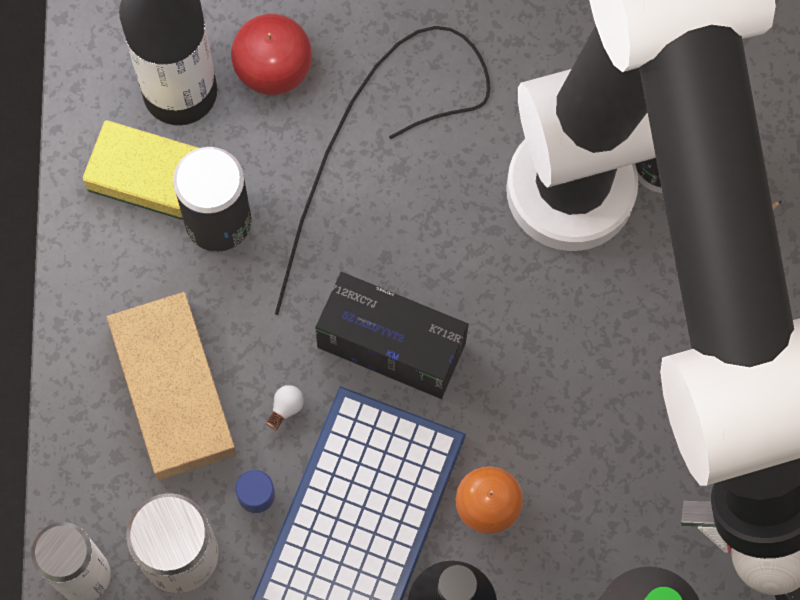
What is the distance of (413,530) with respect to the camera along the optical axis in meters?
1.834

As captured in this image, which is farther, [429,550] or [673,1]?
[429,550]

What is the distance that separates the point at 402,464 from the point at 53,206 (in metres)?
0.436

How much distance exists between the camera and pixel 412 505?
1844 millimetres

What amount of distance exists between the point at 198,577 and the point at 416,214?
1.391 ft

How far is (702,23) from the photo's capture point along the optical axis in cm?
133.9

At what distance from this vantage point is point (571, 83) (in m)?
1.632

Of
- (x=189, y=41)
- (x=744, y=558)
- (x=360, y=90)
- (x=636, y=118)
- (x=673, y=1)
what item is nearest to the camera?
(x=673, y=1)

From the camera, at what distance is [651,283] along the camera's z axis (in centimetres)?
192.6

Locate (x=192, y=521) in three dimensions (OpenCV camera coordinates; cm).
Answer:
(-18.5, 19.7, 174.0)

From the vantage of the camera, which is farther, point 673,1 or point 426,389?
point 426,389

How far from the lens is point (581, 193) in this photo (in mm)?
1853

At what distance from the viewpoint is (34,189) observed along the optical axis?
8.545 feet

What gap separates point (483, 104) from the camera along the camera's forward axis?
6.487 ft

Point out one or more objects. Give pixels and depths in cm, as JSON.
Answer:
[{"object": "can", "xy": [70, 562], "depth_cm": 170.4}, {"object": "box", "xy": [391, 335], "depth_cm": 183.3}]

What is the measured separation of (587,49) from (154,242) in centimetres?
56.8

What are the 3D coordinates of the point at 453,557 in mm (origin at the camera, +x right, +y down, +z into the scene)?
(51, 243, 1844)

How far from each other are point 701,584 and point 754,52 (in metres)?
0.551
